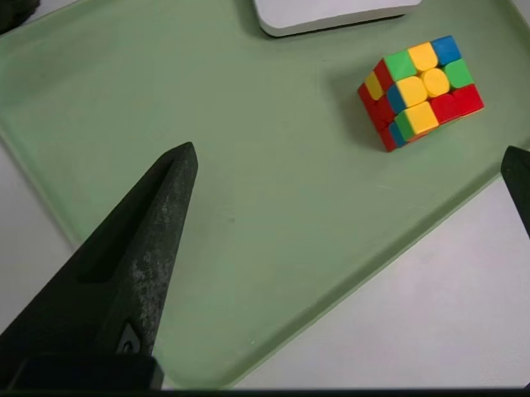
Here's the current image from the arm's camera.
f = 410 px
Query: Would a gripper nudging the multicoloured puzzle cube located at <417, 89> straight to the image's vertical midline push it right or left?
(1) right
(2) left
Result: (2)
Query: Want the multicoloured puzzle cube located at <417, 89> farther from the image centre? Push it from which side, right or left?
(1) left
(2) right
Result: (1)
